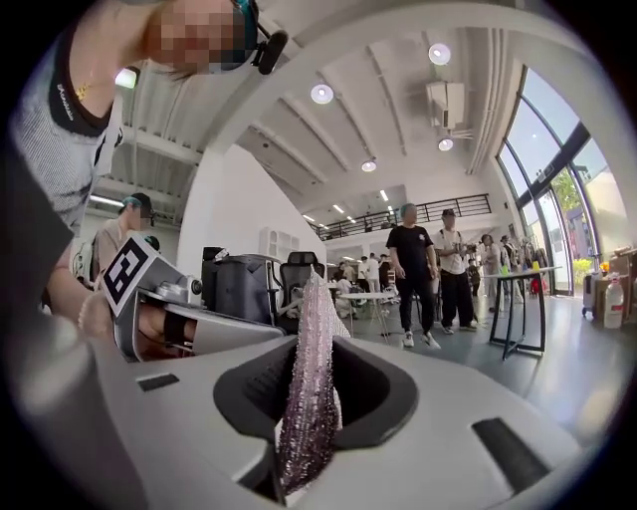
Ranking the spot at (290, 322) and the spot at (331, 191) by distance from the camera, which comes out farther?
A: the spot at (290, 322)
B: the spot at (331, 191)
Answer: B: the spot at (331, 191)
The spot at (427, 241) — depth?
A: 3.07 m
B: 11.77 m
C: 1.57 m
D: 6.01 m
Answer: C: 1.57 m
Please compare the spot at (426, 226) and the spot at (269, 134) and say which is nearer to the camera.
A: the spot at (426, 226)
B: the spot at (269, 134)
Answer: B: the spot at (269, 134)
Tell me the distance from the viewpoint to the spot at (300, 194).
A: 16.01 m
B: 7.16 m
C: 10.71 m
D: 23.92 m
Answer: B: 7.16 m
